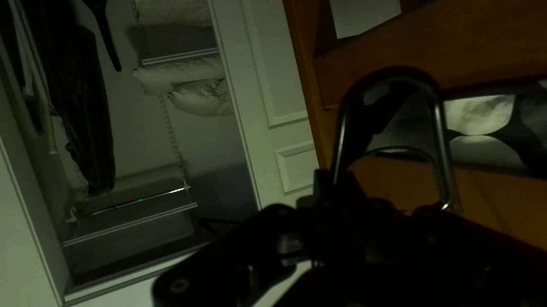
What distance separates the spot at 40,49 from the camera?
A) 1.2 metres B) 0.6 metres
A)

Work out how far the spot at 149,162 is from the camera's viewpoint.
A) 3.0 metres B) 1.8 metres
B)

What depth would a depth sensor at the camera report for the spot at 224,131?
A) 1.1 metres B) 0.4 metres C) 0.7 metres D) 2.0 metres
D)

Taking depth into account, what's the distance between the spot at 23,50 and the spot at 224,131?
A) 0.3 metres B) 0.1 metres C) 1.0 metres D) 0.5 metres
C)

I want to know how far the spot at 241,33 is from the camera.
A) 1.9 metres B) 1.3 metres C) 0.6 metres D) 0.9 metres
B)

